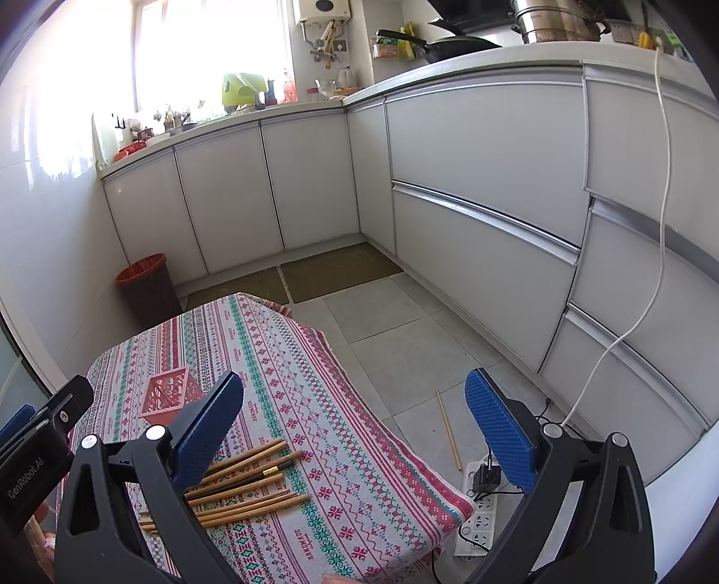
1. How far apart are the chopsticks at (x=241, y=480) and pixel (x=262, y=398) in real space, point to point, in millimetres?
144 mm.
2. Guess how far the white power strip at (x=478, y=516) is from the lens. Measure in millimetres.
360 mm.
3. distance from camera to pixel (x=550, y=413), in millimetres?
530 mm.
